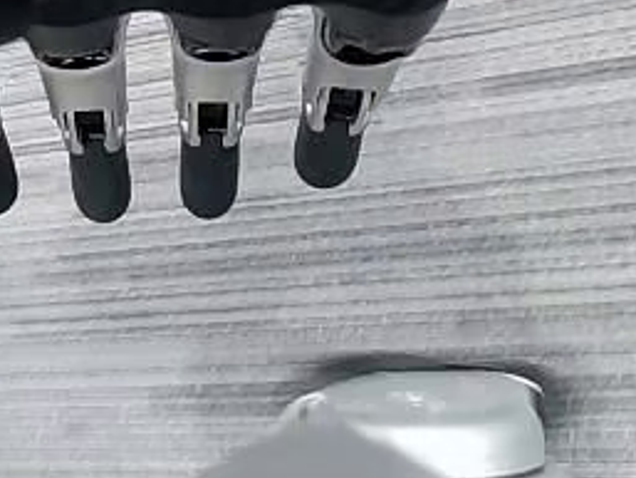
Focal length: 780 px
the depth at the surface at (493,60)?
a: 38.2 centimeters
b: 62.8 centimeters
b
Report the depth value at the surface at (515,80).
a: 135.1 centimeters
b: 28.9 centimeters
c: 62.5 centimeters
c
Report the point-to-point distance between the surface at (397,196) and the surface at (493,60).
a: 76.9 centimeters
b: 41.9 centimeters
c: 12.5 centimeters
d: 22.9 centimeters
c
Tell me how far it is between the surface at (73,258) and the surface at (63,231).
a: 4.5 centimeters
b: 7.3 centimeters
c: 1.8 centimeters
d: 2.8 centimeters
d
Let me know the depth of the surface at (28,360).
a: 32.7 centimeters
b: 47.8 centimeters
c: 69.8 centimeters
c
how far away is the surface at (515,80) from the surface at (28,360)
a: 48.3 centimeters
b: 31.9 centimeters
a
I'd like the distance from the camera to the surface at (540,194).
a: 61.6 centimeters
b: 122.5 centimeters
a
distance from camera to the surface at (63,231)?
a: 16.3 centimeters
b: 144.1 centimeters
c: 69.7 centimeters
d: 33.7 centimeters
c
